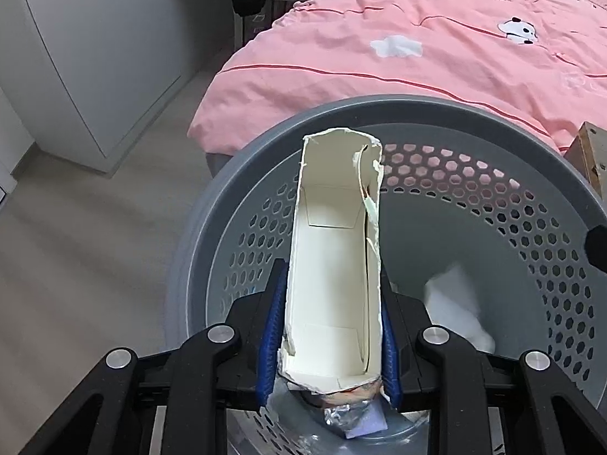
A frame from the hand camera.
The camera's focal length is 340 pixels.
**Question:** Turning the photo upside down by flipping it top to bottom, on which side would the blurred white tissue appear, right or left?
A: left
B: right
**Answer:** B

**Question:** Turn this picture through a half turn: is the blurred white tissue then on the left or right of it?
A: left
B: right
**Answer:** A

**Question:** Sliding the grey perforated basket at [518, 171] straight sideways out of the frame, which way is the longer trip, left or right?
A: left
B: right
**Answer:** A

